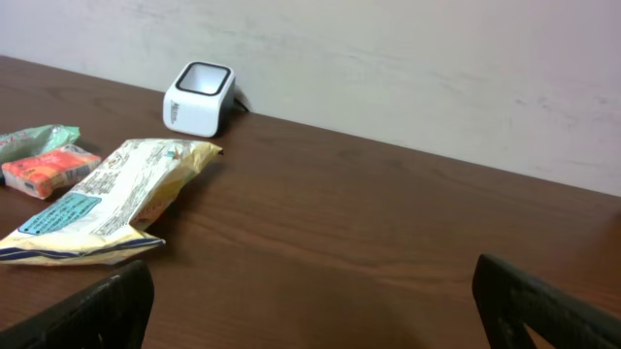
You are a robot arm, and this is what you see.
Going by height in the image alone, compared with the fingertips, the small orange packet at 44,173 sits higher.
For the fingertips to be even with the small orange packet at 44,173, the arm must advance 8 inches.
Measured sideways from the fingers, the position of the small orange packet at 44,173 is 11 inches to the left.
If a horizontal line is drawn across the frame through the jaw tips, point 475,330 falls below it.
